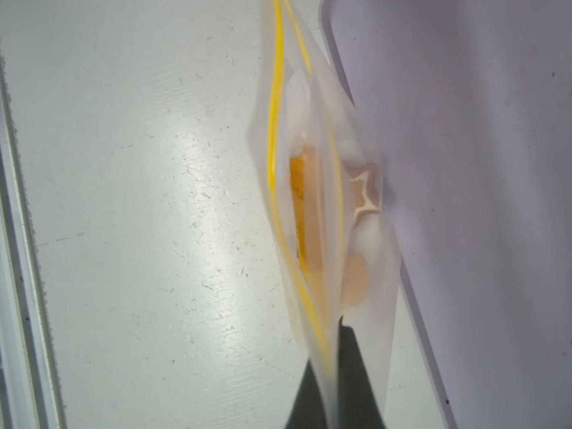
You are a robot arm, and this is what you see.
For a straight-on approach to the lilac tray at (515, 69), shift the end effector 180 millimeters to the right and 56 millimeters up.
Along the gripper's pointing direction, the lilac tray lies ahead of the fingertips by 204 millimeters.
